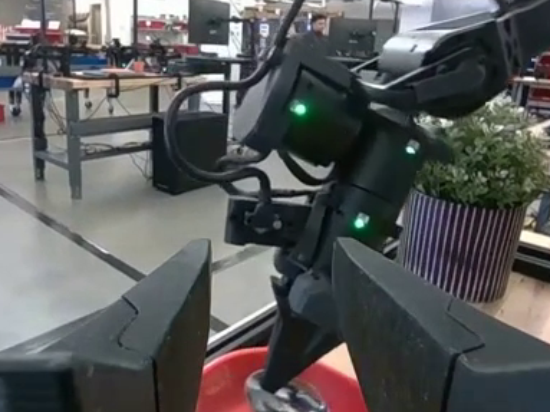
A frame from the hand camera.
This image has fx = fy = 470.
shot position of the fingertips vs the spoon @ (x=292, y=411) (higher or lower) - higher
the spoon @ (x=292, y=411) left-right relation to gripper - right
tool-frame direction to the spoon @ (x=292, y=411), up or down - down
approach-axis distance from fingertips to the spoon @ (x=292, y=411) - 15 centimetres
